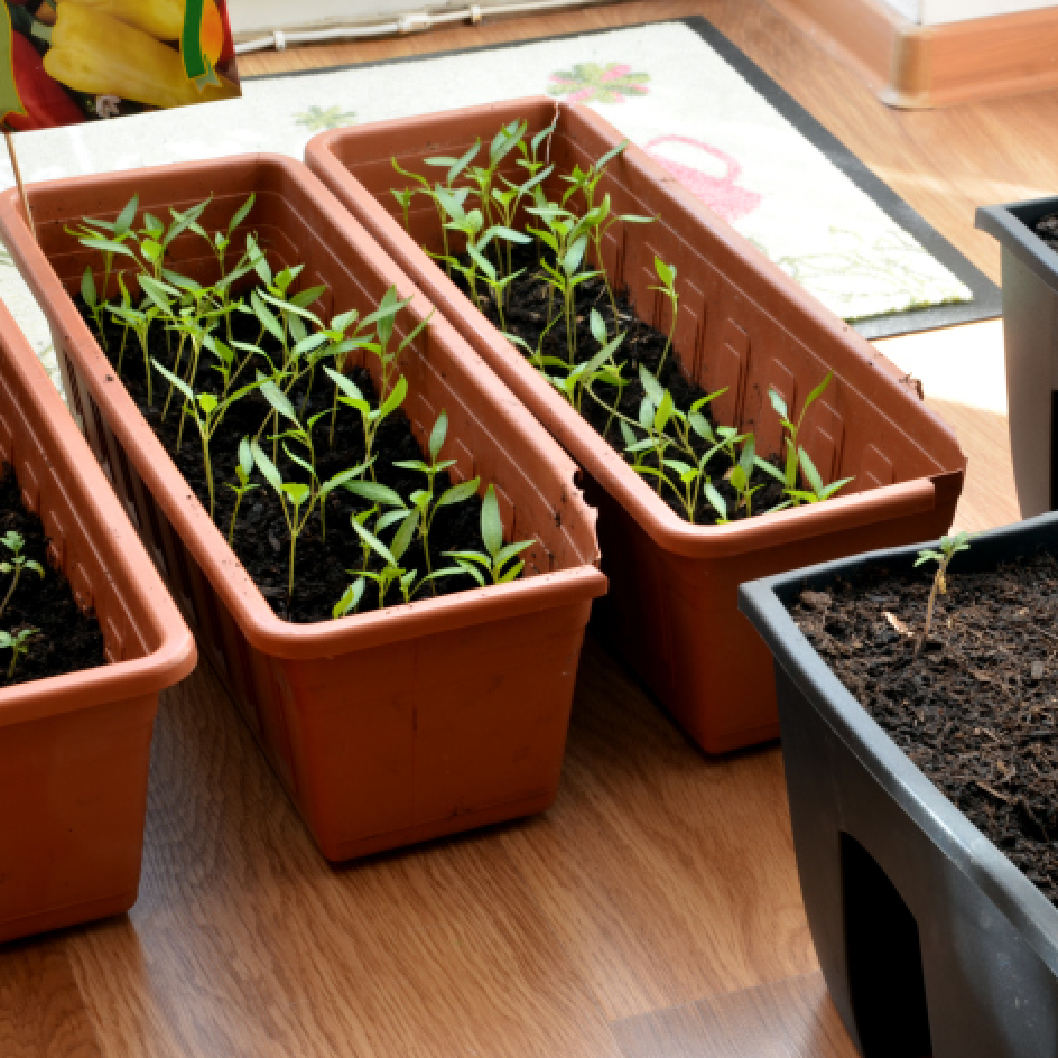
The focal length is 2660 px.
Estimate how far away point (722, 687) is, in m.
1.416
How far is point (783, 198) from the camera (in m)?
2.002
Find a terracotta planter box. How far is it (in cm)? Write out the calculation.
Position in the image: (362, 673)
Endpoints: (133, 175), (509, 814)
Apparent size = √((509 - 133)² + (814 - 175)²) = 741 px
Actual size ≈ 38.3 cm
Depth = focal length × actual size / apparent size = 2660 × 38.3 / 741 = 137.5 cm
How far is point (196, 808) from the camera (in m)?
1.428
